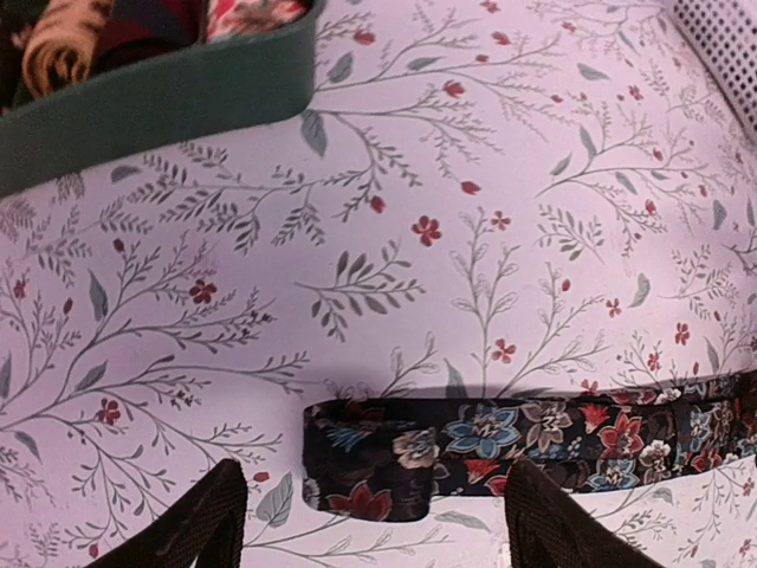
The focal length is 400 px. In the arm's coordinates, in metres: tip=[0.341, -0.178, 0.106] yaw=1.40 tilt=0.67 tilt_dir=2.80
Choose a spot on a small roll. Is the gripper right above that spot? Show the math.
Small roll: at (59, 56)
Spot straight below the gripper: (355, 440)
Offset right in the picture ≈ -0.166 m
Offset up in the picture ≈ 0.179 m
Picture right, in the arm's axes = (cos(yaw), sin(yaw)) = (cos(1.40), sin(1.40)) = (0.170, 0.985)
Picture up, in the arm's axes = (-sin(yaw), cos(yaw)) = (-0.985, 0.170)
Move = offset right × picture right + offset up × picture up = -0.166 × (0.170, 0.985) + 0.179 × (-0.985, 0.170) = (-0.205, -0.133) m
New position = tip + move = (0.341, -0.178) + (-0.205, -0.133) = (0.136, -0.311) m
Length of the move = √((-0.205)² + (-0.133)²) = 0.244 m
Lined up (within 0.02 m)? 0.244 ≥ 0.02, so no
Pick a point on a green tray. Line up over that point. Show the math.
Green tray: at (206, 89)
Spot straight below the gripper: (355, 440)
Offset right in the picture ≈ -0.077 m
Offset up in the picture ≈ 0.159 m
Picture right, in the arm's axes = (cos(yaw), sin(yaw)) = (cos(1.40), sin(1.40)) = (0.170, 0.985)
Picture up, in the arm's axes = (-sin(yaw), cos(yaw)) = (-0.985, 0.170)
Move = offset right × picture right + offset up × picture up = -0.077 × (0.170, 0.985) + 0.159 × (-0.985, 0.170) = (-0.170, -0.049) m
New position = tip + move = (0.341, -0.178) + (-0.170, -0.049) = (0.171, -0.227) m
Length of the move = √((-0.170)² + (-0.049)²) = 0.177 m
Lined up to begin with (within 0.02 m)? 0.177 ≥ 0.02, so no
